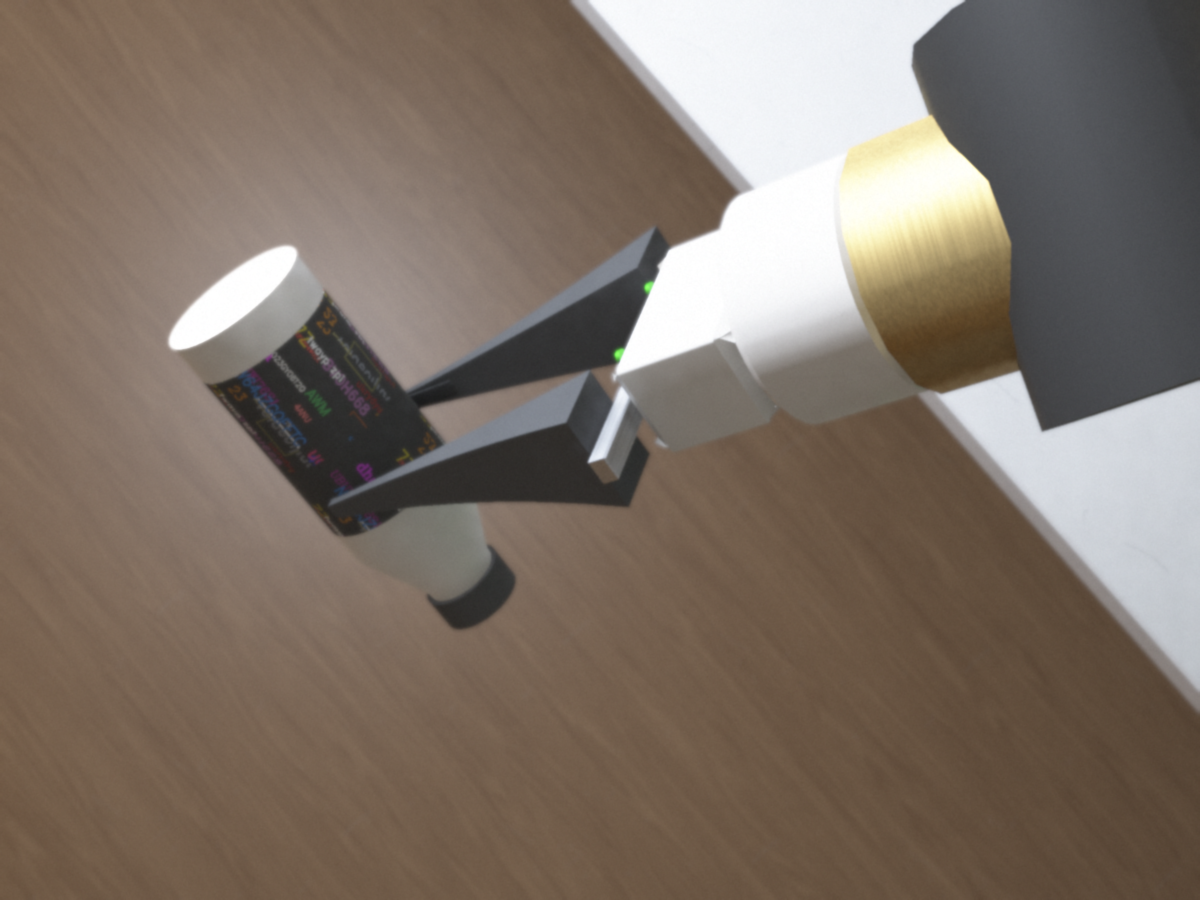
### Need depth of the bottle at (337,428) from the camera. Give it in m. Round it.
0.53m.

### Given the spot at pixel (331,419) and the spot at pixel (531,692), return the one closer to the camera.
Closer: the spot at pixel (331,419)

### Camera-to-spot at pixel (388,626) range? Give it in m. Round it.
Roughly 1.46m.

